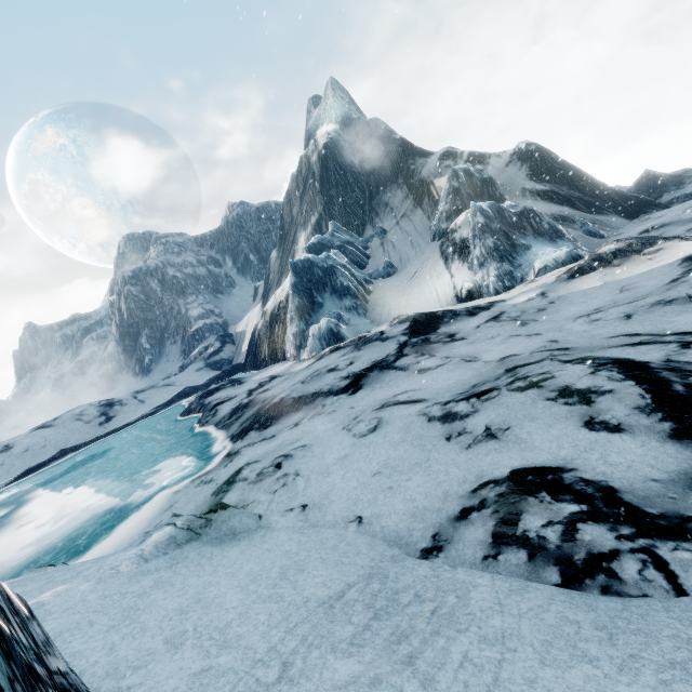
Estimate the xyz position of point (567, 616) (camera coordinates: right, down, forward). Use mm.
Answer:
(1443, 1767, 2258)

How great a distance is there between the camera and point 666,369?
16.6 ft

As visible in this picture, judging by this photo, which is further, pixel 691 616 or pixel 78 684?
pixel 78 684

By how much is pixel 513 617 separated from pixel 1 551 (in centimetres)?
1617

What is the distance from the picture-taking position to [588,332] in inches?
340

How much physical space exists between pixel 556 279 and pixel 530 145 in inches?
983

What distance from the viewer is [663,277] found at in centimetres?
1056

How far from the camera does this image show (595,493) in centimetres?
330

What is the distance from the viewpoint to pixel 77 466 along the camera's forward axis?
2000cm

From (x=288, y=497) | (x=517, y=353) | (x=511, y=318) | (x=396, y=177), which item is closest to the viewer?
(x=288, y=497)

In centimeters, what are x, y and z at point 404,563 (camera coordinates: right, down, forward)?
(59, 219, 348)

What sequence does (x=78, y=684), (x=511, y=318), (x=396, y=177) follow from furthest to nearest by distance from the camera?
(x=396, y=177) → (x=511, y=318) → (x=78, y=684)

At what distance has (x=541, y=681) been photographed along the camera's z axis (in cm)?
186

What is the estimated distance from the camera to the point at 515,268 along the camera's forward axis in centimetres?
2022

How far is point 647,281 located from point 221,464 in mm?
14280

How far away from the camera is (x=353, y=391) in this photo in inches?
434

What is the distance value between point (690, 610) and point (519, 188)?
34895 millimetres

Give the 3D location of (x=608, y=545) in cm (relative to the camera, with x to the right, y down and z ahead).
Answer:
(199, 152, 263)

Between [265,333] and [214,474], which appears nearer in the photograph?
[214,474]

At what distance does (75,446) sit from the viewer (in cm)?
2620

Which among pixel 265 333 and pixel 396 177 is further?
pixel 396 177

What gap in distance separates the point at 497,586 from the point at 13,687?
9.67 feet

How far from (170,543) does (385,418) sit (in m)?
4.53
